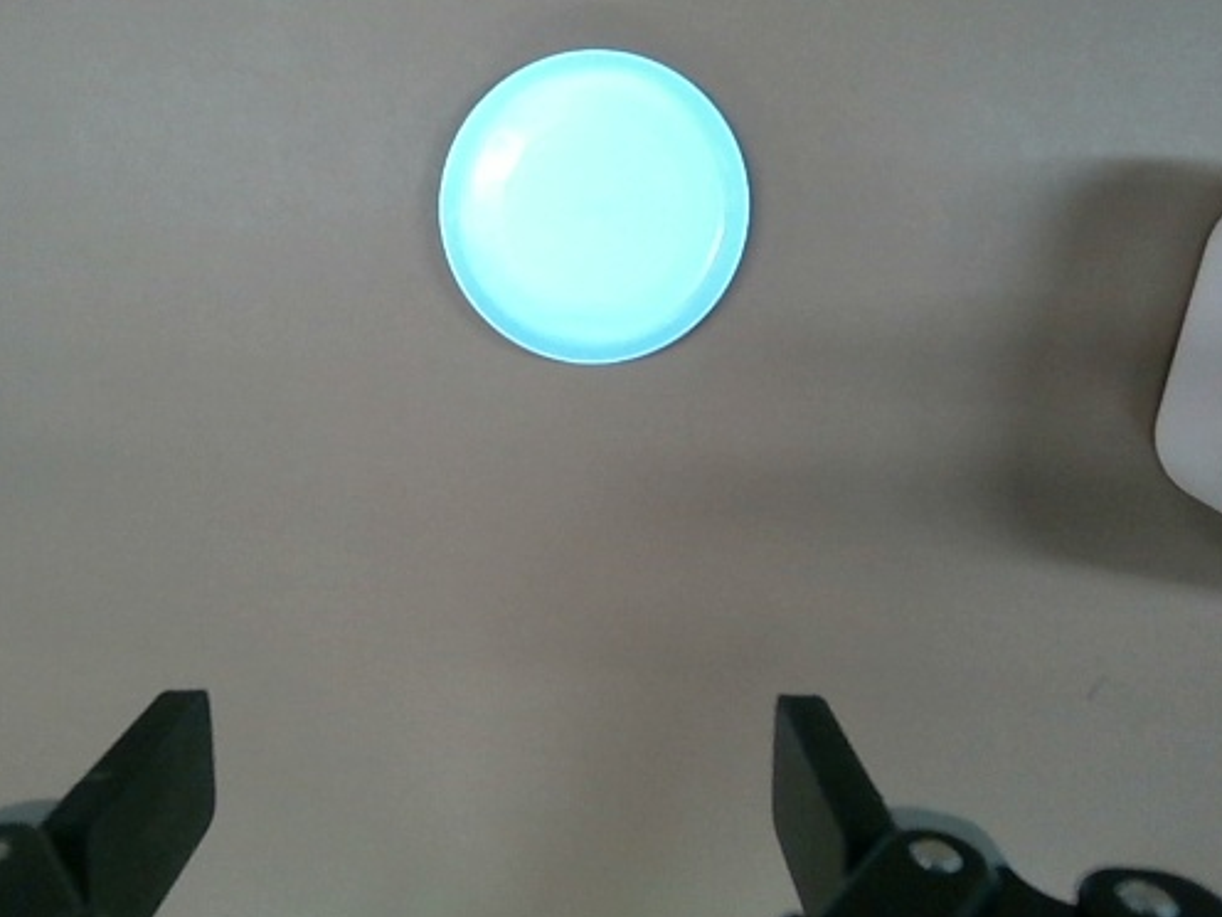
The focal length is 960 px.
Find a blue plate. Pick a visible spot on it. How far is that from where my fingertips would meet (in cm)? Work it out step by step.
Where the fingertips would meet: at (492, 749), depth: about 16.4 cm
Blue plate: at (597, 173), depth: about 57.5 cm
Ahead = object depth - fingertip depth = 57.5 - 16.4 = 41.1 cm
Right of the fingertips: about 3.8 cm
Down from the fingertips: about -19.1 cm
Distance = sqrt(ahead^2 + right^2 + down^2) = sqrt(41.1^2 + 3.8^2 + (-19.1)^2) = 45.5 cm
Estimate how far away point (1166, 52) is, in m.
0.56
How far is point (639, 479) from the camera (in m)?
0.62
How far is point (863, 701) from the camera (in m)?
0.64
